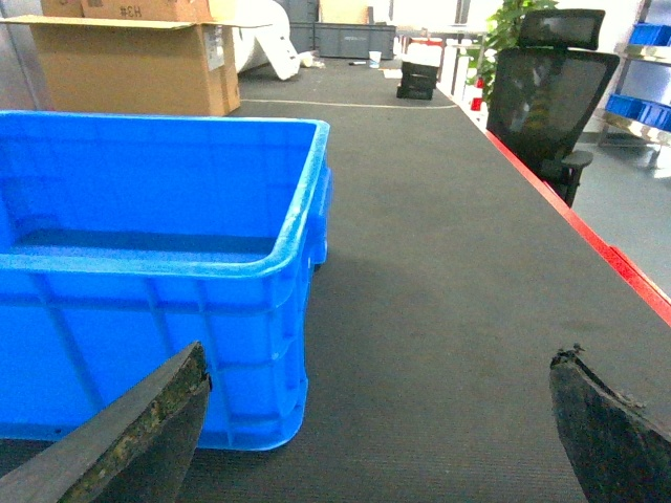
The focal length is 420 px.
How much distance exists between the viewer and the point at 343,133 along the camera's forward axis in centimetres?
112.5

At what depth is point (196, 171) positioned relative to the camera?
52.5 cm

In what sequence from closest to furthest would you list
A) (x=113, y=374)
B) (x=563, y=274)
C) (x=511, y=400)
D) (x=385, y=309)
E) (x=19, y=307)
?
1. (x=19, y=307)
2. (x=113, y=374)
3. (x=511, y=400)
4. (x=385, y=309)
5. (x=563, y=274)

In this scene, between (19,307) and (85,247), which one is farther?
(85,247)

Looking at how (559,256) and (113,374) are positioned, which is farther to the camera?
(559,256)

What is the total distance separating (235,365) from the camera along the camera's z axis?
0.883ft

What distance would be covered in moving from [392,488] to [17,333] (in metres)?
0.266

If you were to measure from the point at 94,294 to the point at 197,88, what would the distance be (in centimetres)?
103.4

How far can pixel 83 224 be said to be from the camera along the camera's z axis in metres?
0.576

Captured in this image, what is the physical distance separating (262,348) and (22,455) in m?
0.205

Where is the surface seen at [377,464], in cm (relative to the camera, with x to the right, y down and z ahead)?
(2.6, 15.2, 31.1)

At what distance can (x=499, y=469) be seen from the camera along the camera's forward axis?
1.014ft

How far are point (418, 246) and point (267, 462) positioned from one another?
37.2cm

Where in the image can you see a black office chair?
(544, 104)

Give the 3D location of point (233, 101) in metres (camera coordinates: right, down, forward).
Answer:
(-0.344, -0.504, 1.321)

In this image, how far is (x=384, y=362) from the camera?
0.398 m

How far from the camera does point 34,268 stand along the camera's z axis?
0.224 m

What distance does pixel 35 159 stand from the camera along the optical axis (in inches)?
20.70
